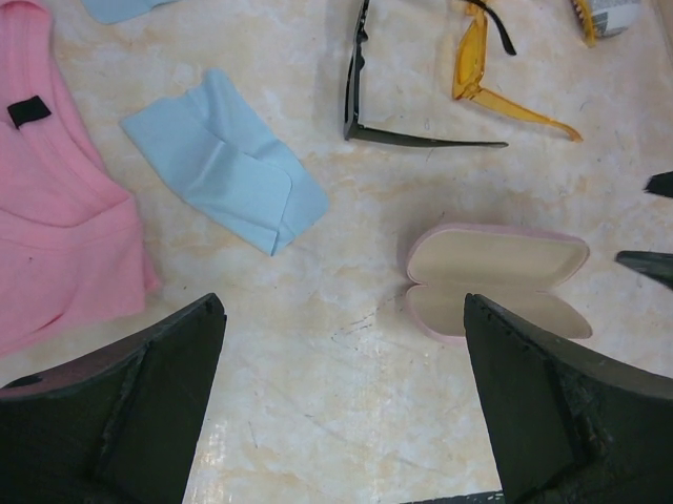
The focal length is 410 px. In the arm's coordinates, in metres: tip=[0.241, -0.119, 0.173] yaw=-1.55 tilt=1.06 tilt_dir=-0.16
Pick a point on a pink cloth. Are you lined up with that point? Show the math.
Pink cloth: at (76, 267)
Going straight down, the gripper lands at: (282, 312)
Gap right in the image ≈ -0.128 m
Gap up in the image ≈ 0.026 m
Image right, in the arm's axes = (cos(yaw), sin(yaw)) = (cos(-1.55), sin(-1.55)) = (0.021, -1.000)
Image up, in the arm's axes = (-sin(yaw), cos(yaw)) = (1.000, 0.021)
Move = gap right × image right + gap up × image up = -0.128 × (0.021, -1.000) + 0.026 × (1.000, 0.021) = (0.023, 0.129) m
Target = tip + move = (0.241, -0.119) + (0.023, 0.129) = (0.264, 0.010) m
Length of the move = √(0.023² + 0.129²) = 0.131 m
Lined up (within 0.02 m)? 0.131 ≥ 0.02, so no
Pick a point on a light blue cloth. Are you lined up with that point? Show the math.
Light blue cloth: at (204, 141)
Going straight down, the gripper lands at: (282, 312)
Gap right in the image ≈ -0.060 m
Gap up in the image ≈ 0.122 m
Image right, in the arm's axes = (cos(yaw), sin(yaw)) = (cos(-1.55), sin(-1.55)) = (0.021, -1.000)
Image up, in the arm's axes = (-sin(yaw), cos(yaw)) = (1.000, 0.021)
Move = gap right × image right + gap up × image up = -0.060 × (0.021, -1.000) + 0.122 × (1.000, 0.021) = (0.121, 0.063) m
Target = tip + move = (0.241, -0.119) + (0.121, 0.063) = (0.362, -0.056) m
Length of the move = √(0.121² + 0.063²) = 0.136 m
Lined up (within 0.02 m)? 0.136 ≥ 0.02, so no
